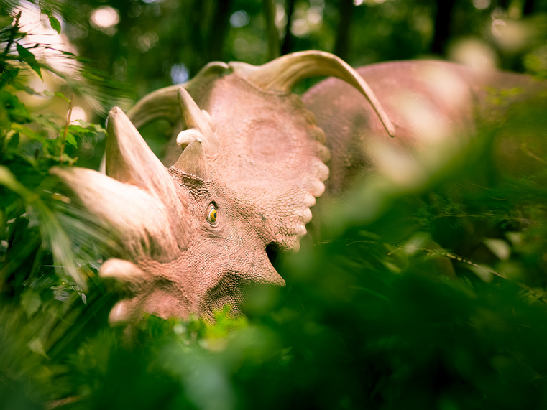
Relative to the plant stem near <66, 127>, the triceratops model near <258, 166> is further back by 0.8 m.
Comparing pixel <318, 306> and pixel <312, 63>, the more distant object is pixel <312, 63>.
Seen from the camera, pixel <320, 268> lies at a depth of 1.5 m.
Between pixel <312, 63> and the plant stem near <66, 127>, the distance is 1.6 m.
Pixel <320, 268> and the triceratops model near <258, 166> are 1.4 m apart.
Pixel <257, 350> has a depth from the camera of 1.5 m.
